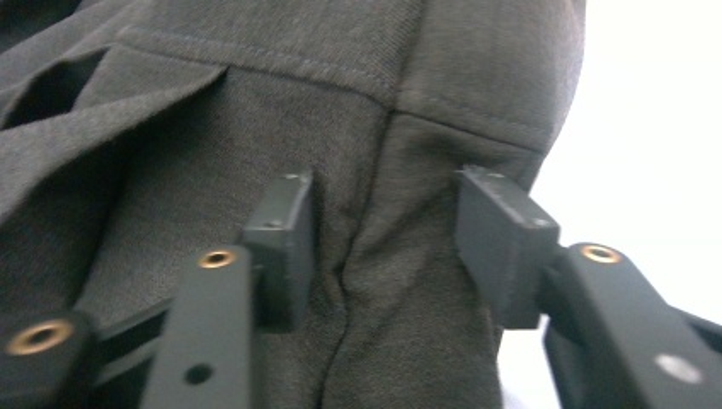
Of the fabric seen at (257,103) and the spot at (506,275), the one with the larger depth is the fabric seen at (257,103).
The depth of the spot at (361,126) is 5 in.
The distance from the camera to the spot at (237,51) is 5 in.
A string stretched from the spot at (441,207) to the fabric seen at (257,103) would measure 3 in.
